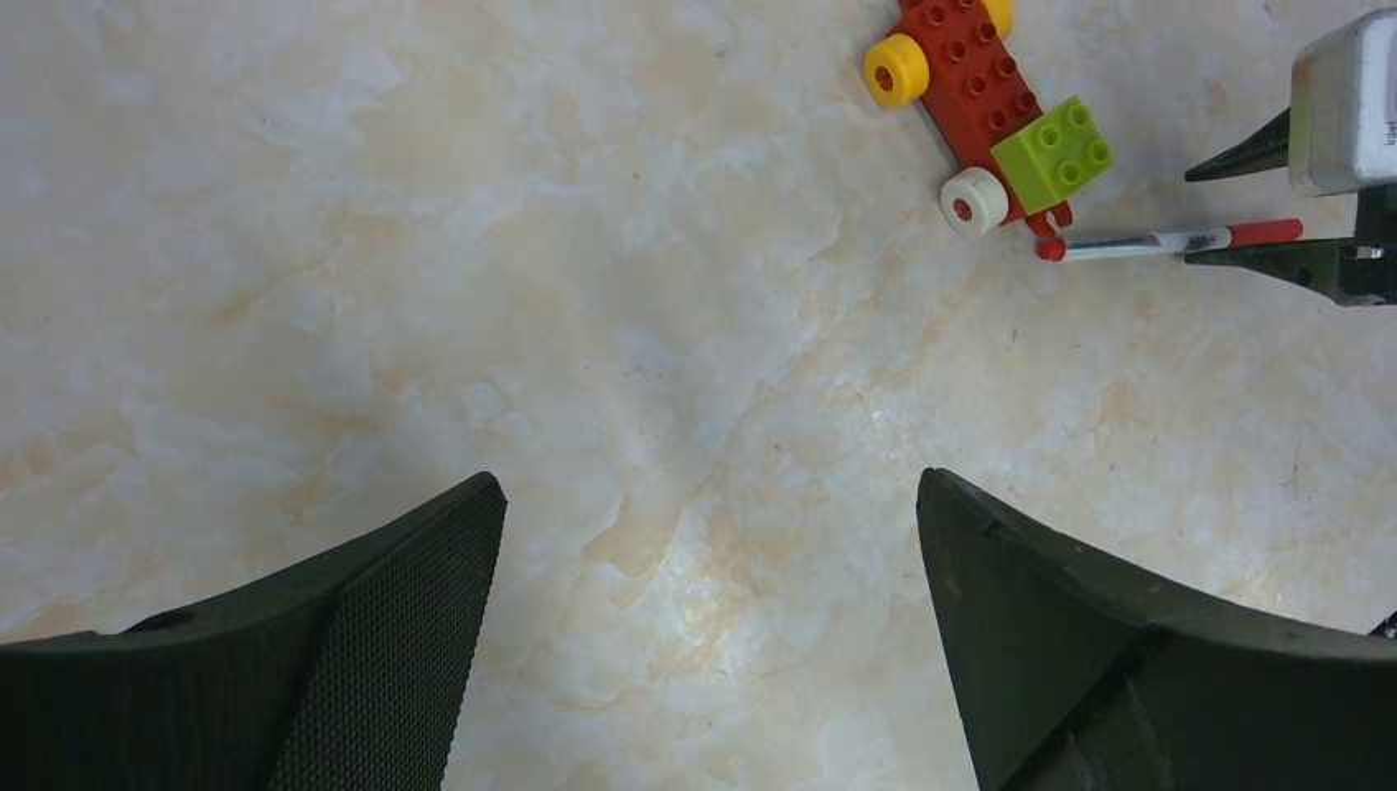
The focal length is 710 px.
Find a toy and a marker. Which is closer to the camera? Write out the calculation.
Toy: at (1055, 155), depth ≈ 27.4 cm
Marker: at (1177, 243), depth ≈ 33.1 cm
Depths: 27.4 < 33.1
Closer: toy
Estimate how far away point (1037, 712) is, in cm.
9.5
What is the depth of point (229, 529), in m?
0.253
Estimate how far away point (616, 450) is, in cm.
28.3
